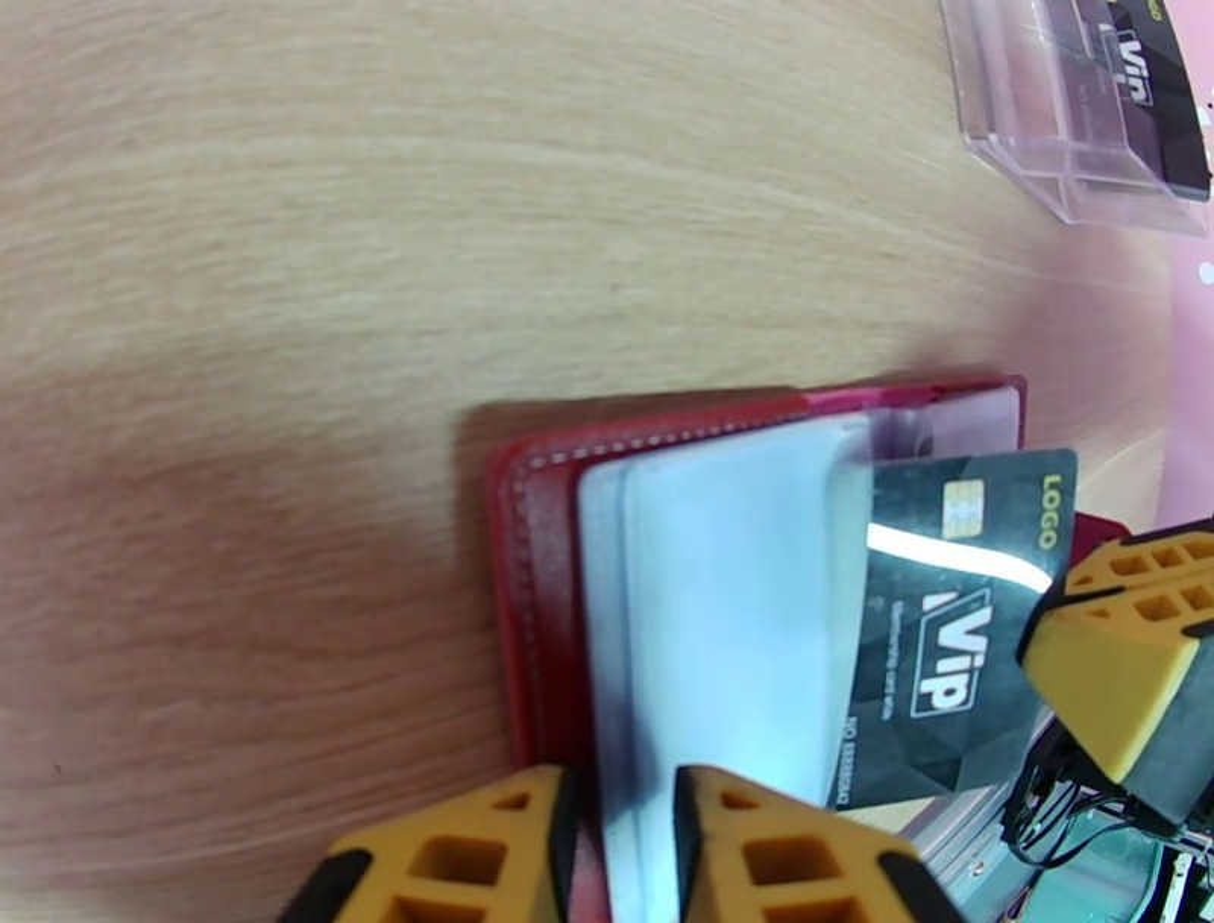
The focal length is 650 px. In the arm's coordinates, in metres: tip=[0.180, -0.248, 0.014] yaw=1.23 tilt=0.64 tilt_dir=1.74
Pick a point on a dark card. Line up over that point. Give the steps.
Dark card: pixel (967, 533)
Spot straight below the gripper: (616, 780)
Gap right in the picture ≈ 0.068 m
Gap up in the picture ≈ 0.034 m
Picture right, in the arm's axes = (cos(yaw), sin(yaw)) = (cos(1.23), sin(1.23)) = (0.334, 0.942)
Picture up, in the arm's axes = (-sin(yaw), cos(yaw)) = (-0.942, 0.334)
Move = gap right · picture right + gap up · picture up = 0.068 · (0.334, 0.942) + 0.034 · (-0.942, 0.334) = (-0.009, 0.075) m
Goal = tip + move = (0.180, -0.248) + (-0.009, 0.075) = (0.171, -0.173) m
Distance to move = √((-0.009)² + 0.075²) = 0.076 m
Lined up already (within 0.02 m)? 0.076 ≥ 0.02, so no
